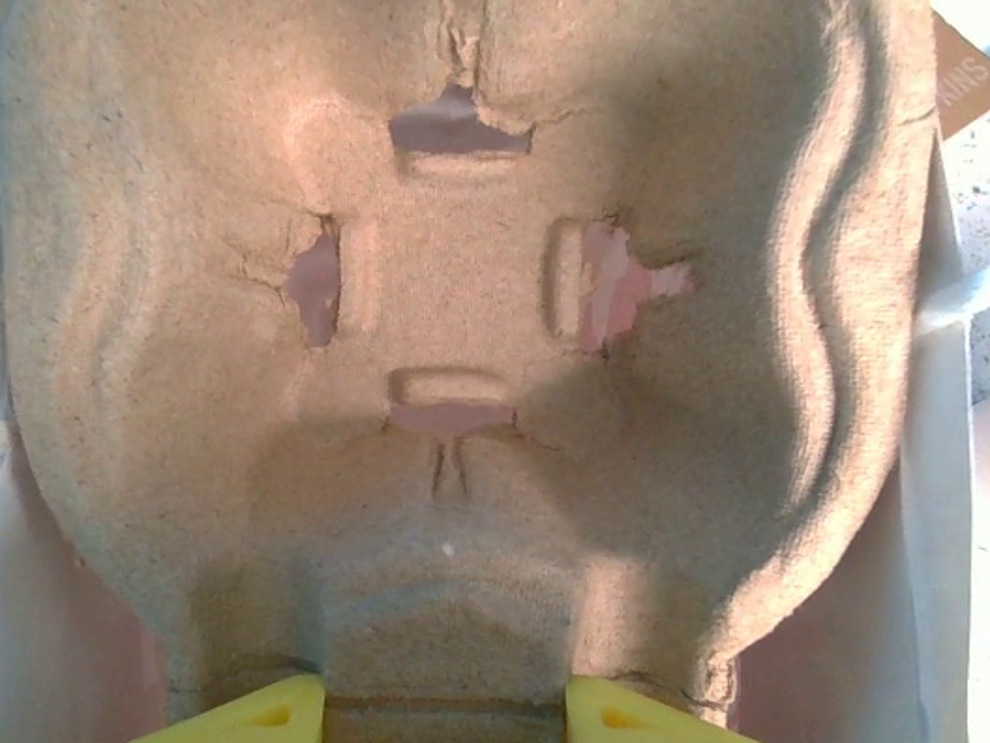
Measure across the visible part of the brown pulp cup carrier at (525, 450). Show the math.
Physical size ~ 10.1 cm
Edges: (25, 450), (895, 450)
Size in pixels = 895 - 25 = 870 px
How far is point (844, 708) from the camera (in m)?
0.104
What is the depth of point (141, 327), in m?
0.085
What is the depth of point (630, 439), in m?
0.110
